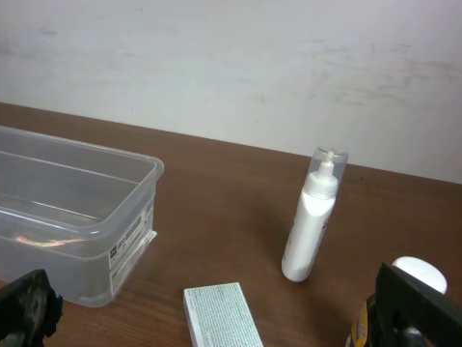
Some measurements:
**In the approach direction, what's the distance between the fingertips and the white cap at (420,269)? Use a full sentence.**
Along the tool axis, the white cap at (420,269) sits beyond the tool tip by 8.2 centimeters.

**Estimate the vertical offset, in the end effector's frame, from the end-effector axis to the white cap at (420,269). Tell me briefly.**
It's 6.6 centimeters down in the gripper's frame.

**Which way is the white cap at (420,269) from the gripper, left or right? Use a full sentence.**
Aligning the TCP with the white cap at (420,269) requires a shift to the right.

